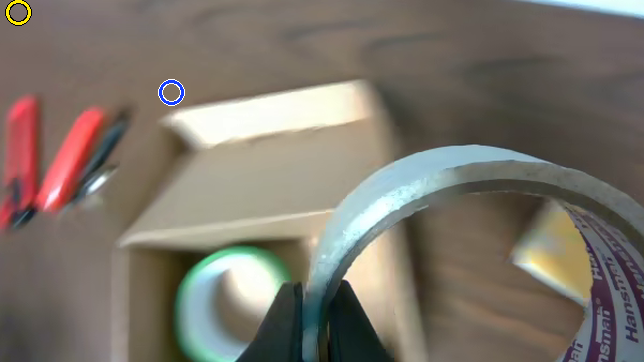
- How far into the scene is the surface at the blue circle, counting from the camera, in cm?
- Estimated at 38.3 cm.
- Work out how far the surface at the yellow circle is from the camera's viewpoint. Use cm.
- Close to 43.4 cm.
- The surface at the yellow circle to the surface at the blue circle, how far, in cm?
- Close to 24.9 cm.
